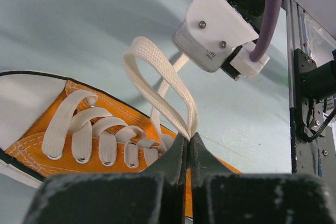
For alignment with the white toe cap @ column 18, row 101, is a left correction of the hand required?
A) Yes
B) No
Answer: A
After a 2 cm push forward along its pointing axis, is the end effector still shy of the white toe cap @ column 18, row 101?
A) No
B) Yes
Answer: A
